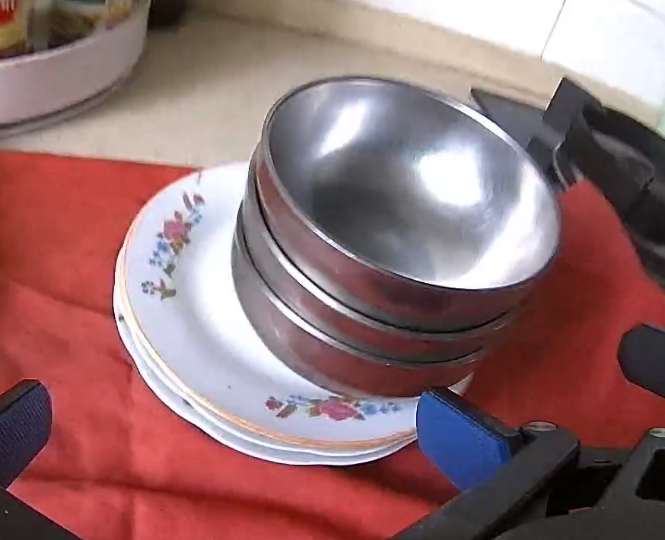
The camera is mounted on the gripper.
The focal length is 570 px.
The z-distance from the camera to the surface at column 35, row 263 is 0.259 meters.
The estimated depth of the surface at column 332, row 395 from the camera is 0.220 meters.
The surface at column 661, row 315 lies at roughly 0.349 meters from the camera.
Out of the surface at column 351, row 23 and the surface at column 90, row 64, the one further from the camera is the surface at column 351, row 23.
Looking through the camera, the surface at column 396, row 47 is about 0.612 meters away.
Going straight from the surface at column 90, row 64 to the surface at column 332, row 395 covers 0.270 meters.
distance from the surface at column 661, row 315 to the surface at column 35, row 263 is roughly 0.391 meters
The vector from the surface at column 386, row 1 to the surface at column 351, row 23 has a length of 0.050 meters.
